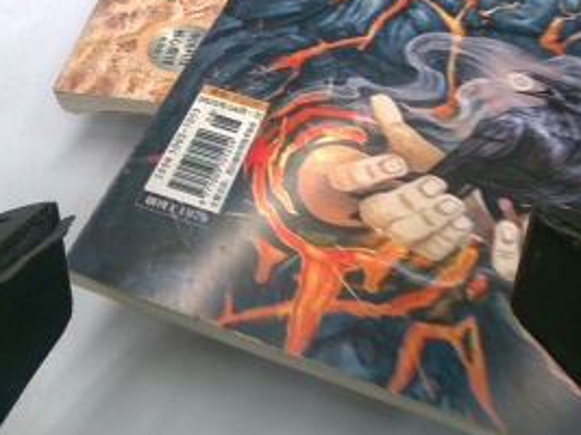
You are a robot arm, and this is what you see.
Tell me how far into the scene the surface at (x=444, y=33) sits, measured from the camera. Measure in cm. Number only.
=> 15.7
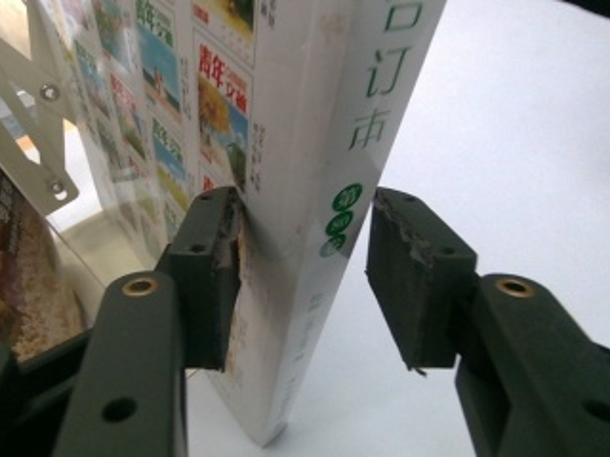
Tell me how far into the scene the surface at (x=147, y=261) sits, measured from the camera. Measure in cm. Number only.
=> 23.3
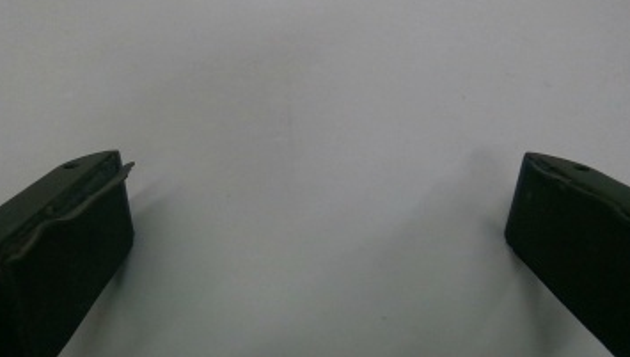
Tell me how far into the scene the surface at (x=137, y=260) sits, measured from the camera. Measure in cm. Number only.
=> 9.0
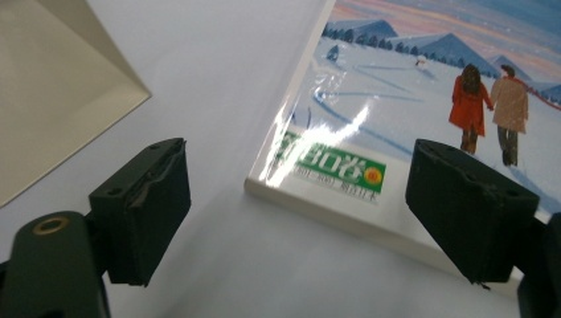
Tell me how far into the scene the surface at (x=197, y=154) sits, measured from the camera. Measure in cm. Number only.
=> 13.5
